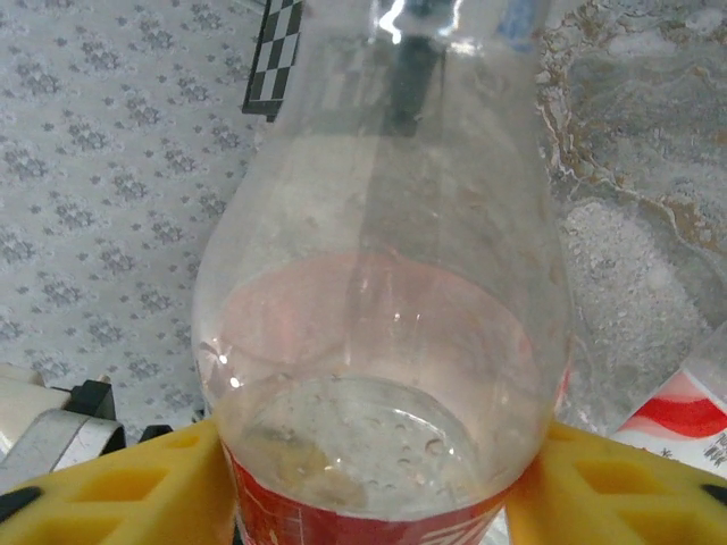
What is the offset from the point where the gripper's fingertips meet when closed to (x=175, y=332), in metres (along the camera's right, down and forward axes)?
(-0.324, 0.065, 0.661)

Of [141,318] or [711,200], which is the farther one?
[141,318]

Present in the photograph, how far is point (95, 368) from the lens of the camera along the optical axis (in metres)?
0.692

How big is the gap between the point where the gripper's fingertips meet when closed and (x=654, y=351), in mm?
203

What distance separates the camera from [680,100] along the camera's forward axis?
0.767ft

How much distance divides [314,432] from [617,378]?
0.234m

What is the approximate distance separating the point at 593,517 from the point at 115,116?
76.2 cm

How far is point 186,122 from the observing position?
707mm

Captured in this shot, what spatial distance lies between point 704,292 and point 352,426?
227 millimetres

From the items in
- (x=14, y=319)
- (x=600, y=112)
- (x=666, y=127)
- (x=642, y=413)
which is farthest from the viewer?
(x=14, y=319)

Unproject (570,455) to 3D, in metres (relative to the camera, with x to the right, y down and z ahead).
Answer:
(0.033, 0.030, 0.072)

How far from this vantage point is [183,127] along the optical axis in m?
0.706

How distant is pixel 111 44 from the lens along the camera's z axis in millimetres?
632

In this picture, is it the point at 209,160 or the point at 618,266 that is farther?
the point at 209,160

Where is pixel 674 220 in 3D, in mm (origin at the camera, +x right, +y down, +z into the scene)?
(162, -27, 230)

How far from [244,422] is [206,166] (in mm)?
740

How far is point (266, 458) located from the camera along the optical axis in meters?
0.064

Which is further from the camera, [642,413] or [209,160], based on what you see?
[209,160]

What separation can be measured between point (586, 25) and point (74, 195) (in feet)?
2.192

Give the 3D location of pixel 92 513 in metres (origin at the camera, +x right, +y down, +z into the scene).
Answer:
(-0.036, 0.032, 0.058)

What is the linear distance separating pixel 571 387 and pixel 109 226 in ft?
2.196

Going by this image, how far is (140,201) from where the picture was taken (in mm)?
689

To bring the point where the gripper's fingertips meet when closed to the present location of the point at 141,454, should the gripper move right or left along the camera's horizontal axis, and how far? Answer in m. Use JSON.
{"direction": "left", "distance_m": 0.039}

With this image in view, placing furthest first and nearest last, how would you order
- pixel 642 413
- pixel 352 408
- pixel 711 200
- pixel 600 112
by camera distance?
pixel 600 112 → pixel 711 200 → pixel 642 413 → pixel 352 408

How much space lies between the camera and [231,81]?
0.736 metres

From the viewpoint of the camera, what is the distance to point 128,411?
73.2cm

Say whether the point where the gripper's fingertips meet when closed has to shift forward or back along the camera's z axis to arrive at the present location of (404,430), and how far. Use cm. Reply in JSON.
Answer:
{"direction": "back", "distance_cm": 3.0}
